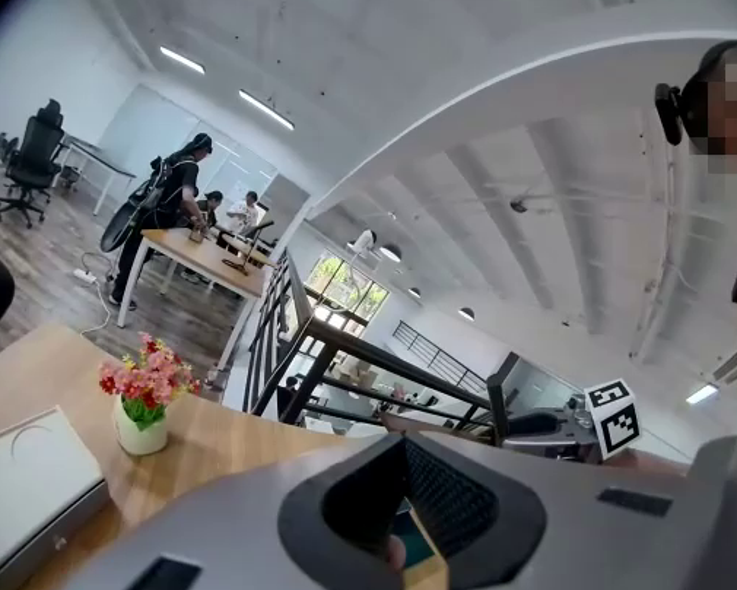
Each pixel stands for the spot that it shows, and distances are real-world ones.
The direct distance between the spot at (479, 143) and the spot at (581, 371) works out to 546 cm.
The range from the camera to the spot at (278, 197) is 456 cm.
Between the spot at (571, 335) and the spot at (218, 412), the distance is 655 cm.
